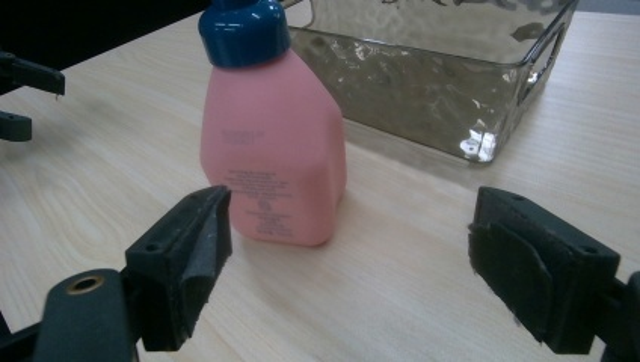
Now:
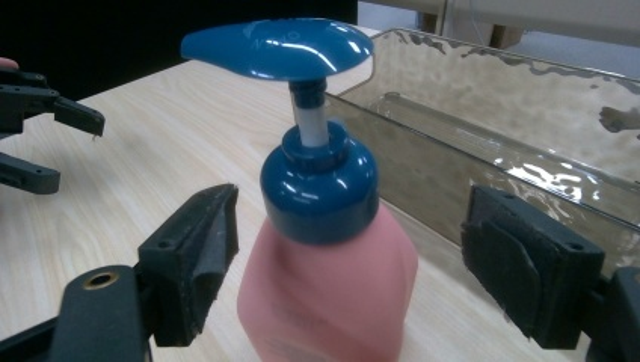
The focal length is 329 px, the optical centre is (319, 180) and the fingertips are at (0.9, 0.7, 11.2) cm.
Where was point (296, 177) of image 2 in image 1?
[225, 15]
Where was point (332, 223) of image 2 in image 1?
[254, 46]
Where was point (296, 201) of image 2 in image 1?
[226, 31]
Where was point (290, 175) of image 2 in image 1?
[221, 15]
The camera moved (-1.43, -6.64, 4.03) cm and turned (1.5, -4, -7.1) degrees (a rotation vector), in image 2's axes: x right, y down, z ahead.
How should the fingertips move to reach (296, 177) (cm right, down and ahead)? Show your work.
Same point in image 1: (225, 15)
Lens distortion: small
Without the rotation = (225, 15) rotated by (-1.5, 4, 7.1) degrees = (270, 19)
Disparity in y = 19 - 177 = -158 px
Pixels from centre = 19 - 180 = -161 px
Depth = (focal length × move down - pixels from centre × move ahead) / disparity = (329 × (-6.64) - (-161) × 4.03) / (-158) = (-2184.56 - (-648.83)) / (-158) = -1535.73 / (-158) = 9.7 cm
Right of the camera = (x - centre x) × depth / focal length = (296 - 319) × 9.7 / 329 = -0.7 cm
Down from the camera = (y - centre y) × depth / focal length = (177 - 180) × 9.7 / 329 = -0.1 cm
From the fingertips = (right, down, depth) - fingertips = (-0.7, -0.1, 9.7) - (0.9, 0.7, 11.2) = (-1.6, -0.8, -1.5) cm
Between the fingers? maybe
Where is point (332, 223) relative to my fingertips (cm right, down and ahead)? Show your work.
Same point in image 1: (254, 46)
Lens distortion: small
Without the rotation = (254, 46) rotated by (-1.5, 4, 7.1) degrees = (294, 52)
Disparity in y = 52 - 223 = -171 px
Pixels from centre = 52 - 180 = -128 px
Depth = (focal length × move down - pixels from centre × move ahead) / disparity = (329 × (-6.64) - (-128) × 4.03) / (-171) = (-2184.56 - (-515.84)) / (-171) = -1668.72 / (-171) = 9.8 cm
Right of the camera = (x - centre x) × depth / focal length = (332 - 319) × 9.8 / 329 = 0.4 cm
Down from the camera = (y - centre y) × depth / focal length = (223 - 180) × 9.8 / 329 = 1.3 cm
From the fingertips = (right, down, depth) - fingertips = (0.4, 1.3, 9.8) - (0.9, 0.7, 11.2) = (-0.5, 0.6, -1.4) cm
Between the fingers? yes
